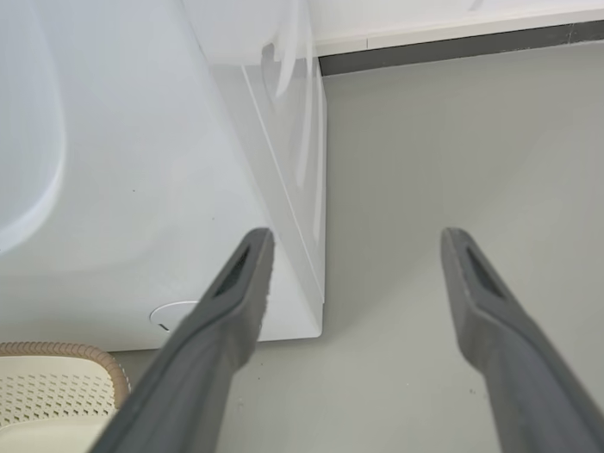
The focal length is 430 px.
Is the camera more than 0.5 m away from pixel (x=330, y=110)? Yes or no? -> yes
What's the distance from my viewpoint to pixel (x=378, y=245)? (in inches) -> 23.5 in.
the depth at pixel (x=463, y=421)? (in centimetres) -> About 43.5 cm from the camera.
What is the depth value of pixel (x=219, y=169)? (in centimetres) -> I'd estimate 28.5 cm.
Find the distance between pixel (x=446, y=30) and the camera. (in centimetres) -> It's 78.0 cm away.
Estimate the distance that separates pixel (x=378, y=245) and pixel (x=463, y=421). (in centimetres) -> 25.0 cm
